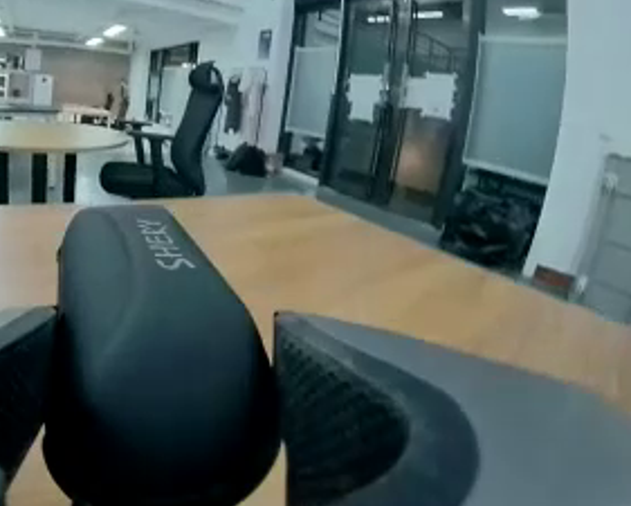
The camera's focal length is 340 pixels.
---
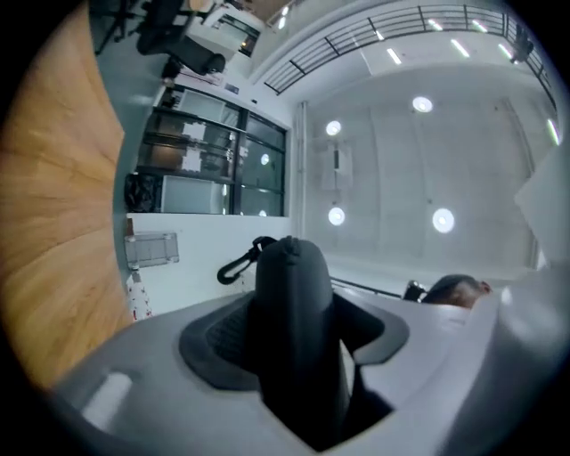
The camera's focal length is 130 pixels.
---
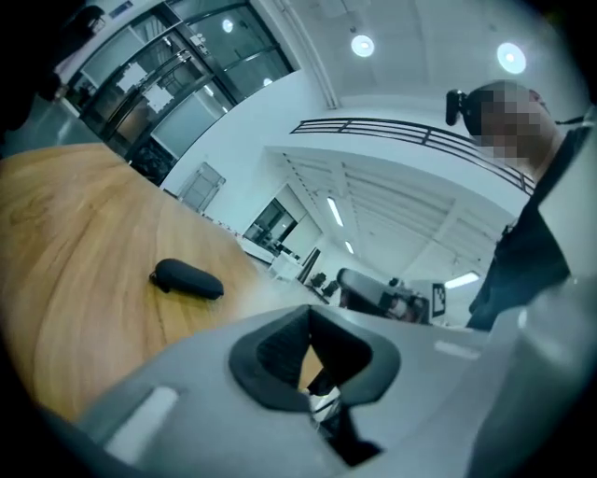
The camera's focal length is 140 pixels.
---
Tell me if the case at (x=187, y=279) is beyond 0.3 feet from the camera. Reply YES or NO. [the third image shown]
YES
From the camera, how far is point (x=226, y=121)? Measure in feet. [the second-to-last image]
I'd estimate 9.4 feet.
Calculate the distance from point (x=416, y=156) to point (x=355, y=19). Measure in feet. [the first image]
5.5 feet or so.
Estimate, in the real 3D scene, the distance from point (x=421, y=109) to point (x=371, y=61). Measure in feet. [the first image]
It's about 2.5 feet.
